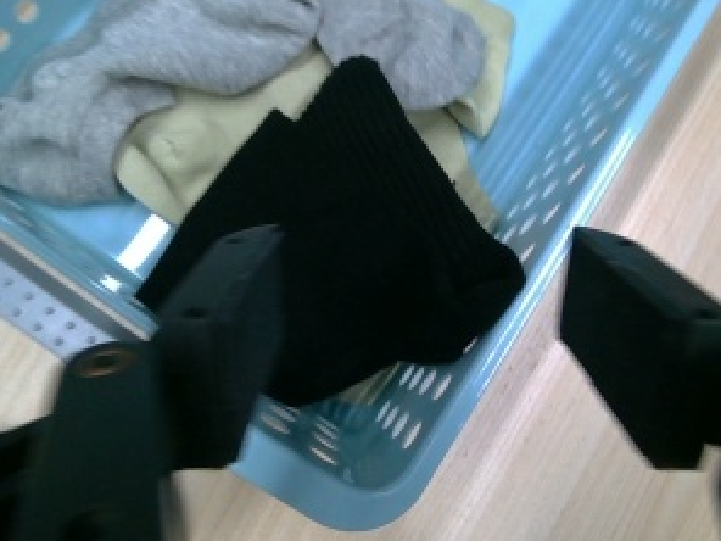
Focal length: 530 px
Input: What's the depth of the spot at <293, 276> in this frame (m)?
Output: 0.176
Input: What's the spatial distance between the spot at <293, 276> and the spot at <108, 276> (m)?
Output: 0.070
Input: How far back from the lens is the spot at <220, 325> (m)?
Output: 0.074
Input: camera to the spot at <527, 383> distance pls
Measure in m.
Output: 0.216
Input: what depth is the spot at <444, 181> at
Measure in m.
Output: 0.166
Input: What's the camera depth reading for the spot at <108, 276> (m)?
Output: 0.194
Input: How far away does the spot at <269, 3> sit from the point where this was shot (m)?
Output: 0.219
